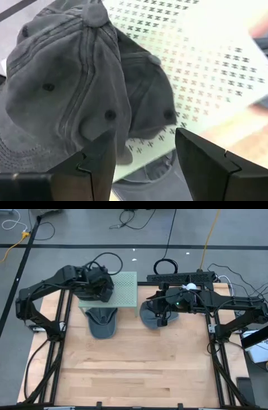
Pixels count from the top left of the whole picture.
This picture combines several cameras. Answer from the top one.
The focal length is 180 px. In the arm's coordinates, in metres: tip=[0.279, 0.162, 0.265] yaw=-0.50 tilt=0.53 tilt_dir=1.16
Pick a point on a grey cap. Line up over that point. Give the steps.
Grey cap: pixel (71, 95)
Where the gripper would land: (142, 134)
Offset right in the picture ≈ -0.053 m
Offset up in the picture ≈ 0.028 m
Picture right, in the arm's axes = (cos(yaw), sin(yaw)) = (cos(-0.50), sin(-0.50)) = (0.878, -0.479)
Picture up, in the arm's axes = (-sin(yaw), cos(yaw)) = (0.479, 0.878)
Move = offset right · picture right + offset up · picture up = -0.053 · (0.878, -0.479) + 0.028 · (0.479, 0.878) = (-0.033, 0.050) m
Goal = tip + move = (0.279, 0.162) + (-0.033, 0.050) = (0.246, 0.212) m
Length of the move = √((-0.033)² + 0.050²) = 0.060 m
Lined up before moving (within 0.02 m)? 0.060 ≥ 0.02, so no
